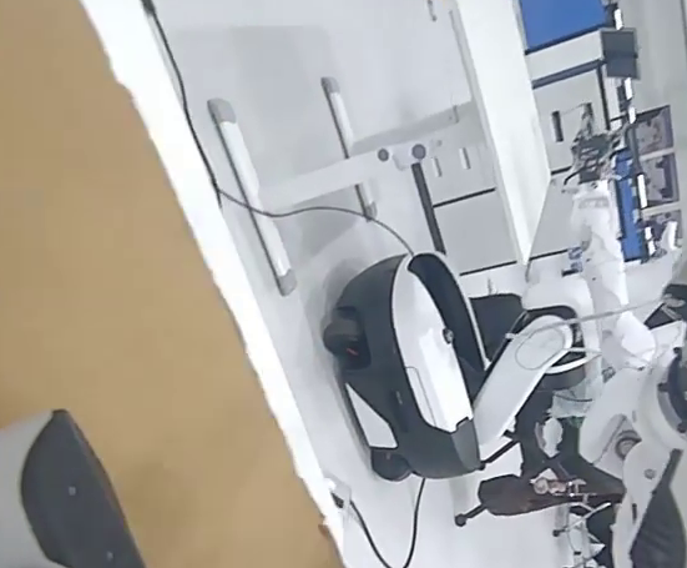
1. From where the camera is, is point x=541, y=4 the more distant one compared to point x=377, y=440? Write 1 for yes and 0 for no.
1
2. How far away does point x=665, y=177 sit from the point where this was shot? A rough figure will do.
Approx. 18 ft.
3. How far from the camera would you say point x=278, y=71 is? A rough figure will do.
Approx. 7 ft.
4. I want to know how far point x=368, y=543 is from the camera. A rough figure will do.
Approx. 6 ft.
